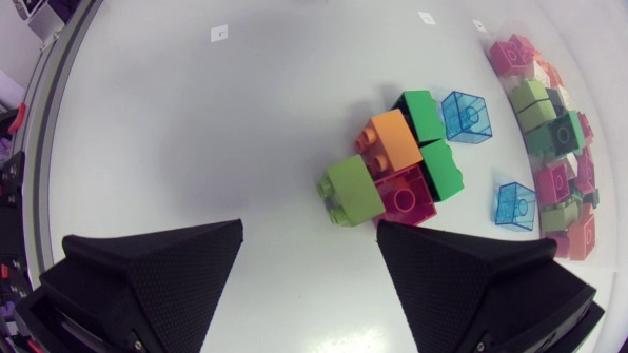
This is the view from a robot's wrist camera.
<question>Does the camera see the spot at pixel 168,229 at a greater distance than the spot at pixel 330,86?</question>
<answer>No</answer>
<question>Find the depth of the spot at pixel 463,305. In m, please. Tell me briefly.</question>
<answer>About 0.05 m.</answer>
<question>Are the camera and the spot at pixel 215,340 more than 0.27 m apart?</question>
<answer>No</answer>
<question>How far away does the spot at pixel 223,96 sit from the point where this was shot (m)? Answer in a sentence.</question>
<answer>The spot at pixel 223,96 sits about 0.15 m away.</answer>
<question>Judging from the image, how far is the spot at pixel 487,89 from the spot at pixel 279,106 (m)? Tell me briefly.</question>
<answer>roughly 0.19 m</answer>
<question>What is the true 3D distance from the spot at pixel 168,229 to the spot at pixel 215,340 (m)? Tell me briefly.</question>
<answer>Around 0.08 m, point to point.</answer>
